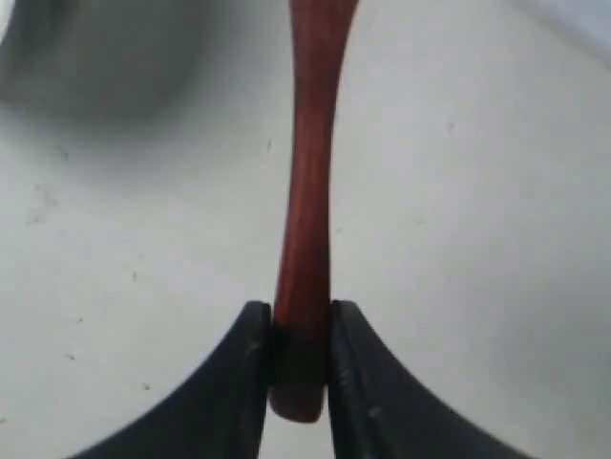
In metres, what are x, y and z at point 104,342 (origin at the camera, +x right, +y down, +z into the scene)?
(-0.103, 0.068, 0.245)

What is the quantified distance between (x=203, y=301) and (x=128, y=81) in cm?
11.1

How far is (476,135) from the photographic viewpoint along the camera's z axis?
0.692 ft

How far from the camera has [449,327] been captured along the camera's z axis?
239 millimetres

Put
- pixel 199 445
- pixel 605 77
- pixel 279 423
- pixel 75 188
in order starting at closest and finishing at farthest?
pixel 199 445 → pixel 605 77 → pixel 75 188 → pixel 279 423

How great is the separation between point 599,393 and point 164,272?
0.231m

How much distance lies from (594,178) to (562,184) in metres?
0.014

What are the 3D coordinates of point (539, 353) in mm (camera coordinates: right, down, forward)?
(119, 72, 240)

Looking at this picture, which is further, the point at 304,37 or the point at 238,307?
the point at 238,307

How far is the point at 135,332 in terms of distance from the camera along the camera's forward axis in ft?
0.799

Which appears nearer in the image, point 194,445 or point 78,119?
point 194,445

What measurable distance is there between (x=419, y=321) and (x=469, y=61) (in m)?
0.125

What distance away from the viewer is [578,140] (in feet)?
0.687

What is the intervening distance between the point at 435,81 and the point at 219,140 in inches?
3.93

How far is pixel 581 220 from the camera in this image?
220mm

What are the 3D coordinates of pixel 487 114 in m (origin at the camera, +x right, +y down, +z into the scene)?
(0.080, -0.042, 0.208)

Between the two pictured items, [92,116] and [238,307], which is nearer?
[92,116]

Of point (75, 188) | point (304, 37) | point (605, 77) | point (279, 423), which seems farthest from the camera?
point (279, 423)

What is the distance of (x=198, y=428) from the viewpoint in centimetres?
6.6

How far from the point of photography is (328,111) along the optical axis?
3.81 inches

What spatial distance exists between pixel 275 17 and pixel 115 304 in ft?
0.522

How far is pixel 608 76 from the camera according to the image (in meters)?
0.199

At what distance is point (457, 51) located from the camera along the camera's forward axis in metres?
0.201
